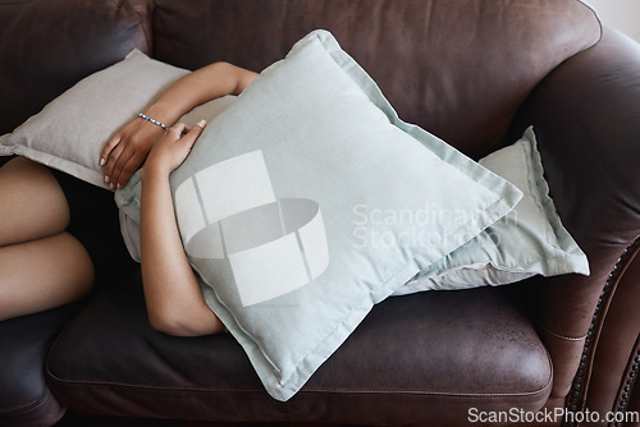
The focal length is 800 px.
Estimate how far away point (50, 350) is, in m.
1.304
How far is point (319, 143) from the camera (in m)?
1.239
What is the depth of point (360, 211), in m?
1.201
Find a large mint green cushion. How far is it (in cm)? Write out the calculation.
Location: (316, 207)
Opposite edges: (213, 349), (401, 123)
Apparent size = sqrt((401 - 213)**2 + (349 - 123)**2) = 294 px
Actual size ~ 45.0 cm
Depth = focal length * actual size / apparent size = 800 * 45.0 / 294 = 122.4 cm
